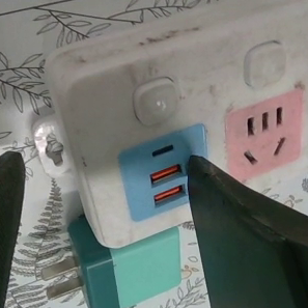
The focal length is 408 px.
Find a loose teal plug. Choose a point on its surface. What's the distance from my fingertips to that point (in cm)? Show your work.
Where the fingertips would meet: pixel (104, 162), depth ≈ 14.9 cm
Loose teal plug: pixel (131, 271), depth ≈ 17.1 cm
Forward = object depth - fingertip depth = 17.1 - 14.9 = 2.2 cm
Right of the fingertips ≈ 1.2 cm
Down from the fingertips ≈ 4.9 cm
Total distance = √(forward² + right² + down²) = √(2.2² + 1.2² + 4.9²) = 5.5 cm
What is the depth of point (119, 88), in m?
0.129
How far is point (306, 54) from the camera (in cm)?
14.6
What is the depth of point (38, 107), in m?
0.157
